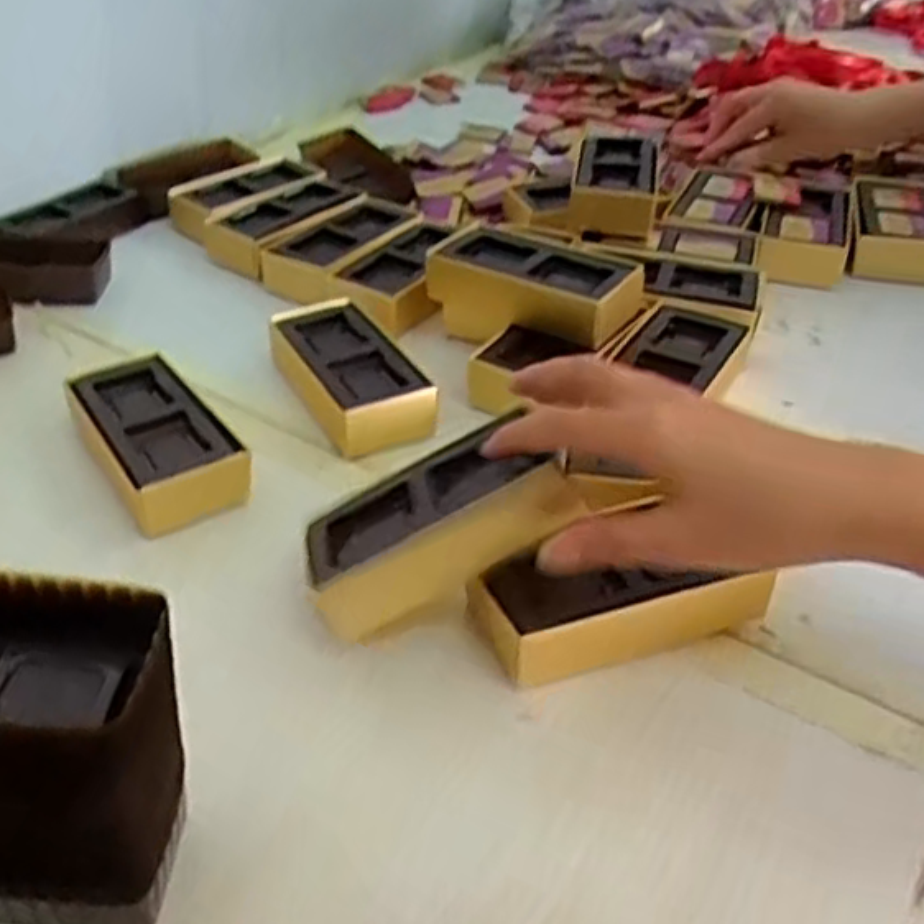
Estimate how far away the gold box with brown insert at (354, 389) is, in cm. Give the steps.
Edges: (305, 306), (405, 445)
Actual size: about 9.8 cm
Size in pixels = sqrt((405 - 305)^2 + (445 - 306)^2) = 171 px
Focal length: about 1010 px
Depth = focal length * actual size / size in pixels = 1010 * 9.8 / 171 = 57.9 cm
